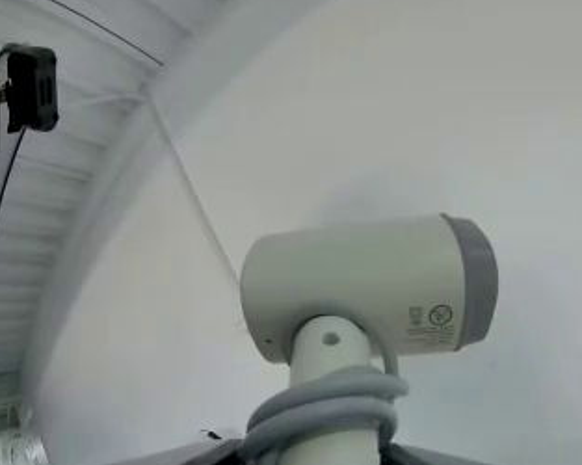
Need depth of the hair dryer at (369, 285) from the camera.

11 cm

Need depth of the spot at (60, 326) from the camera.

147 cm

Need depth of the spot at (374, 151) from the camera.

65 cm

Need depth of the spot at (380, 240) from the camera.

12 cm

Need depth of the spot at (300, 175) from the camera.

74 cm

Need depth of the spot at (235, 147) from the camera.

88 cm

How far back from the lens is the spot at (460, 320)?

11 cm

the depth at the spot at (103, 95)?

124 cm

